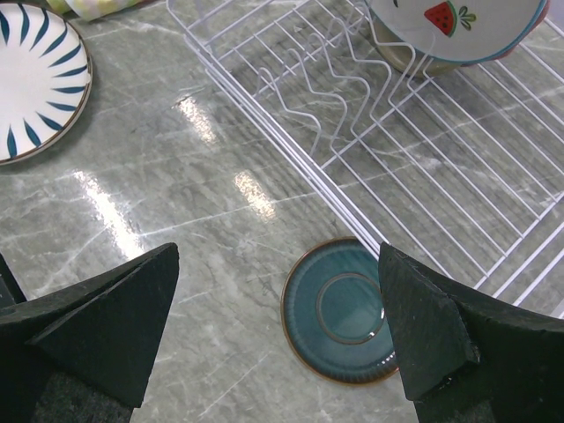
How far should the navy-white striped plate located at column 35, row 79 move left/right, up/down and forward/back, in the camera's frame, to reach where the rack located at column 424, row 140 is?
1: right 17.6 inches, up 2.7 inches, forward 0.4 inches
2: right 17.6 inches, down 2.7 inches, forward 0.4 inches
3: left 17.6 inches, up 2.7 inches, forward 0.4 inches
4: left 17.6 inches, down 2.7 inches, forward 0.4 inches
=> 2
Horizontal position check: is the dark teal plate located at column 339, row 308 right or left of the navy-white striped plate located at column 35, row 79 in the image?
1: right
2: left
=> 1
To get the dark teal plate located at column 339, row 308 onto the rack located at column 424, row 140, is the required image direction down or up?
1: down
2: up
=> 2
